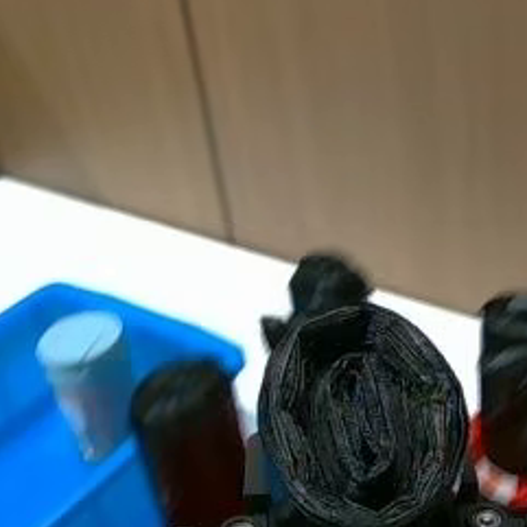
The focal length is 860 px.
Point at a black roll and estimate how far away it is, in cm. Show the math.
Pixel: (182, 403)
Edges: (147, 463), (238, 433)
Size in pixels = sqrt((238 - 147)**2 + (463 - 433)**2) = 96 px
Physical size ~ 3.6 cm
Distance = focal length * physical size / size in pixels = 860 * 3.6 / 96 = 32.2 cm
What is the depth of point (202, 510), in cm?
33.3
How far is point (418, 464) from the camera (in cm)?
13.5
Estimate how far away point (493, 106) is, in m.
0.532
